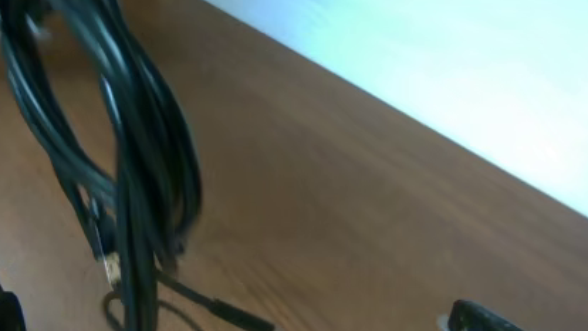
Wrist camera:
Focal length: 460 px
Tell me how far into the scene the point at [345, 107] sits, measured from the camera.
=> 78.5 centimetres
Can you estimate how far the point at [345, 107] is from the point at [422, 110]?
=> 12.1 centimetres
From the camera's point of view, is the point at [93, 9] or the point at [422, 110] farther away?
=> The point at [422, 110]
What's the distance from my viewpoint to the point at [344, 102]?
=> 79.4 centimetres
